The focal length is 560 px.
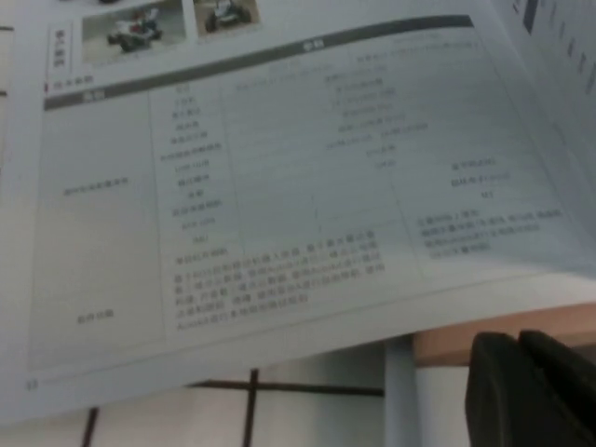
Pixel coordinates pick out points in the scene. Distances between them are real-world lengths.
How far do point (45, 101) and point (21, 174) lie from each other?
0.04m

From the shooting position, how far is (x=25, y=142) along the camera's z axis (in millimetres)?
230

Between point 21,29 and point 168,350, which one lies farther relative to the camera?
point 21,29

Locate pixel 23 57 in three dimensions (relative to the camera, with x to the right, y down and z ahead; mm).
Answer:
(-121, -78, 254)

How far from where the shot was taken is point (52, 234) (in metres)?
0.21

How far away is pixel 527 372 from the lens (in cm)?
9.2

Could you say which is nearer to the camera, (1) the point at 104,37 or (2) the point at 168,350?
(2) the point at 168,350

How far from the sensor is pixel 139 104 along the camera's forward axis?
0.23 m

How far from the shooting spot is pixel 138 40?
0.818 ft

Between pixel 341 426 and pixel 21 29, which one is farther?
pixel 21 29

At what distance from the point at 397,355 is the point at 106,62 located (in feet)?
0.57

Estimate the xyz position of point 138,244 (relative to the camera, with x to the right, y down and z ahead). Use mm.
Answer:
(-56, 5, 203)

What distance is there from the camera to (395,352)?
0.638ft

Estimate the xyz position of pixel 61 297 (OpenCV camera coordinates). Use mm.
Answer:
(-81, 23, 196)

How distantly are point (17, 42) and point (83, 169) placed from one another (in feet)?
0.28

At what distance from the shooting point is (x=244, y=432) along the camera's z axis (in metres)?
0.18

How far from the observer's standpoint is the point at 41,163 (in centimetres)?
22.5

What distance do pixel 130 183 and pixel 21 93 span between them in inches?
2.91

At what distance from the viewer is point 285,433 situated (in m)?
0.19

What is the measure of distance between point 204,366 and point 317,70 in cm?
12.6

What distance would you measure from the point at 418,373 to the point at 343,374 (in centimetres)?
2.6
